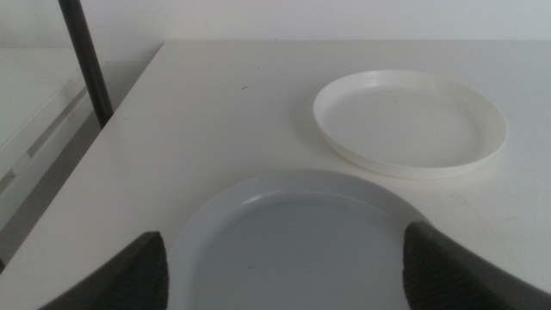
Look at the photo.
After going 20 cm forward, am I still short of the white bowl located at (409,121)? (yes/no) yes
After going 28 cm forward, am I still short of the grey bowl located at (301,241)? (yes/no) no
After going 47 cm forward, am I still short of the dark upright pole located at (87,60)? (yes/no) no
